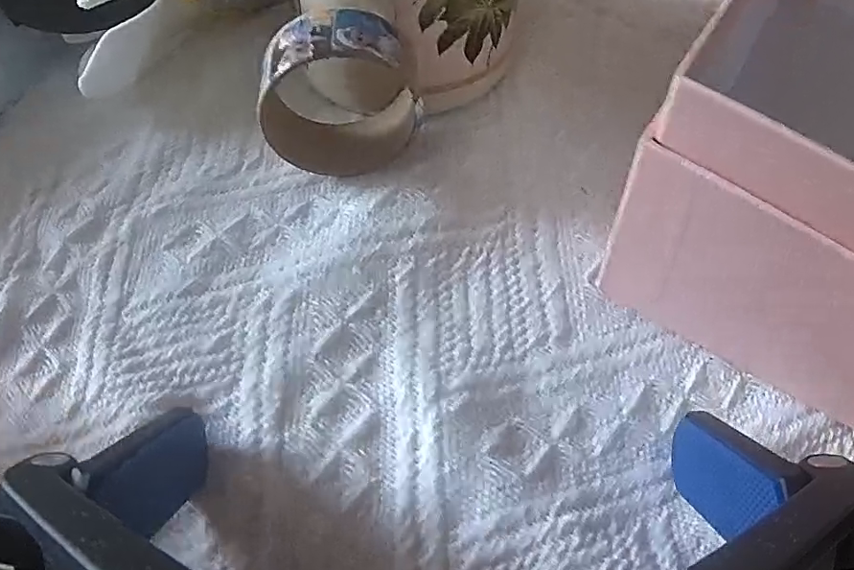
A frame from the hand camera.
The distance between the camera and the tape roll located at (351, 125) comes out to 7.5 inches.
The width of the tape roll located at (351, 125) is 1.6 inches.
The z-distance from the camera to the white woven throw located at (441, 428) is 6.0 inches.
